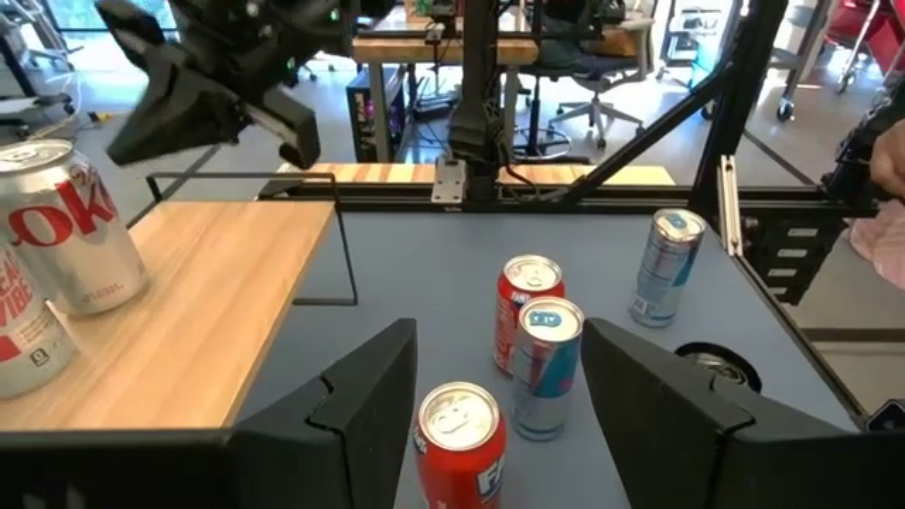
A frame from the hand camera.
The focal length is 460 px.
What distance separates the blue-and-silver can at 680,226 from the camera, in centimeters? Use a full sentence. The estimated depth of the blue-and-silver can at 680,226 from the camera is 49.4 cm.
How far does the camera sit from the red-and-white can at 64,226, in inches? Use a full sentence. From where the picture was taken, the red-and-white can at 64,226 is about 12.3 in away.
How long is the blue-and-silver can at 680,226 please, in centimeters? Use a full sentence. The overall length of the blue-and-silver can at 680,226 works out to 14.6 cm.
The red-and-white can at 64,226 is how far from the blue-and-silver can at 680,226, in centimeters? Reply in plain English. Straight-line distance, the blue-and-silver can at 680,226 to the red-and-white can at 64,226: 54.5 cm.
